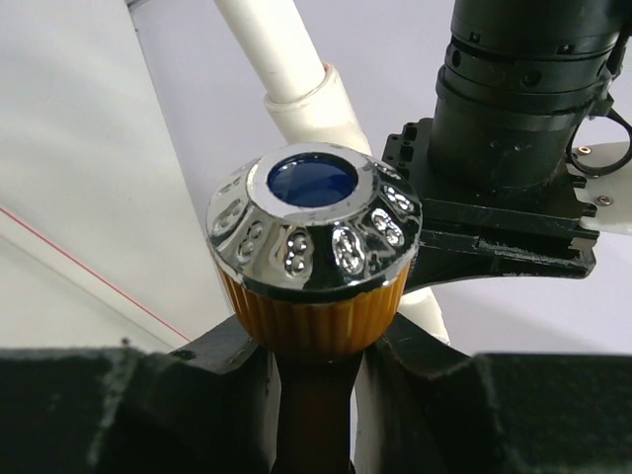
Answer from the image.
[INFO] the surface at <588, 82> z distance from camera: 13 centimetres.
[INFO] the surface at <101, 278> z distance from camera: 55 centimetres.
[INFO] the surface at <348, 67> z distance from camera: 71 centimetres.
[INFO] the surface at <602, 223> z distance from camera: 15 centimetres.
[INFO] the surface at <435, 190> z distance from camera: 16 centimetres.
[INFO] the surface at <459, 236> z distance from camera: 17 centimetres.
